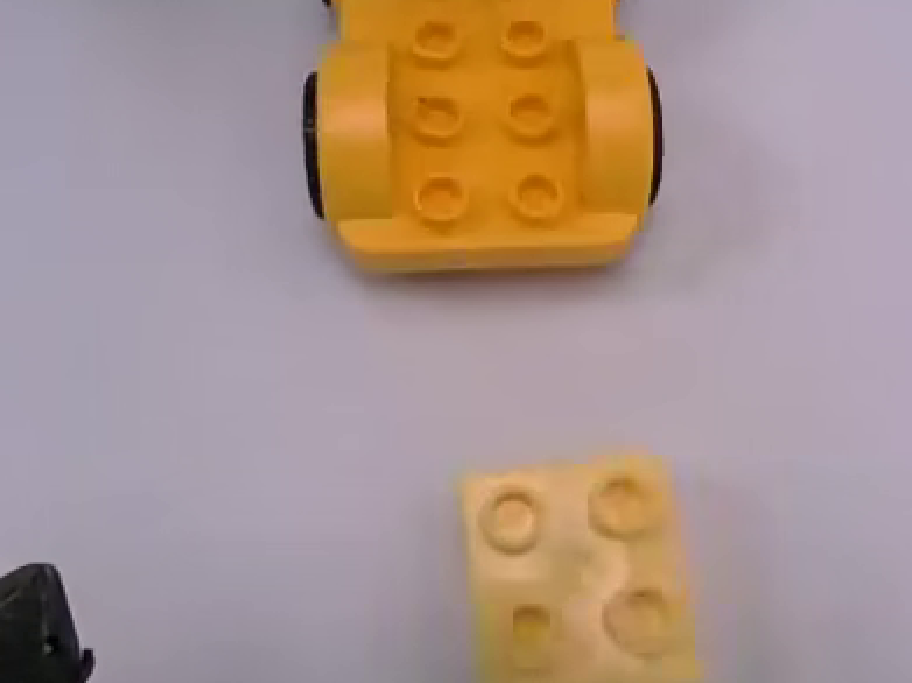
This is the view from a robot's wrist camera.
**Question:** My fingers need to get to the yellow block. Left or right, up or down, forward or back, by how much each? Answer in a sentence.
**Answer:** Head 1.0 centimeters right, 3.0 centimeters down and 2.4 centimeters forward.

